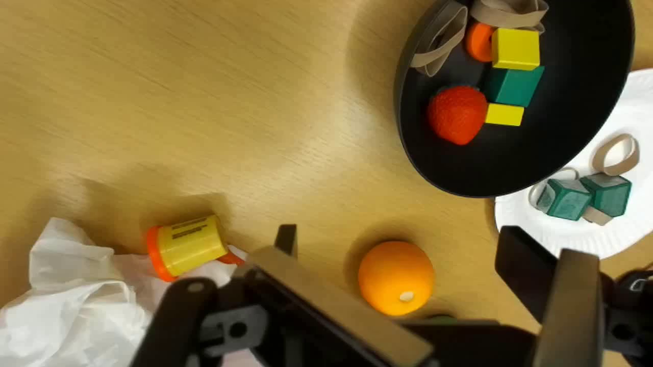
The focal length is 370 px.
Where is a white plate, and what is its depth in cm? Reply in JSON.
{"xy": [561, 233], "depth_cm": 42.0}
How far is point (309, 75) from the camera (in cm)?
30.4
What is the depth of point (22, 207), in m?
0.333
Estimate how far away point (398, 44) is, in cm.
30.0
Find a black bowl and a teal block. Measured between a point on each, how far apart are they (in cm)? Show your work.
Black bowl: pixel (513, 156), depth ~ 33.5 cm
Teal block: pixel (511, 84), depth ~ 30.7 cm
Difference in the image plane ~ 5.9 cm
Depth difference = 33.5 - 30.7 = 2.8 cm
Total distance = sqrt(difference in the image plane**2 + depth difference**2) = sqrt(5.9**2 + 2.8**2) = 6.5 cm
